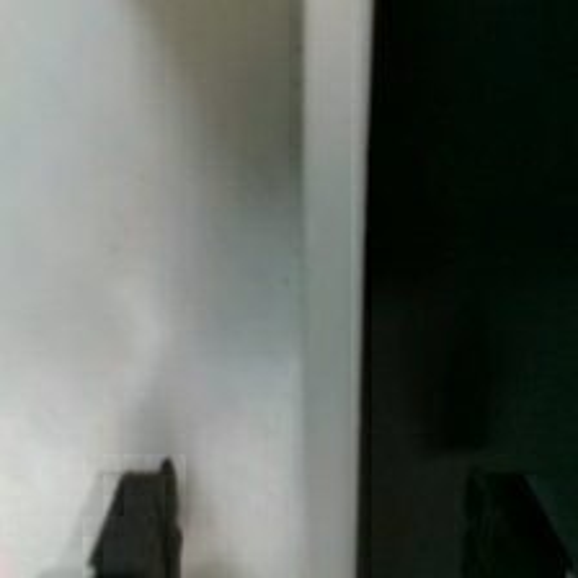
- what is distance of the spot at pixel (385, 532) to the camera
- Around 9.8 cm
- distance the white panel near (156, 259) and the spot at pixel (81, 310)
- Around 1.6 cm
- How far away from the viewer does the black table near (478, 233) sit?
- Around 8.3 cm
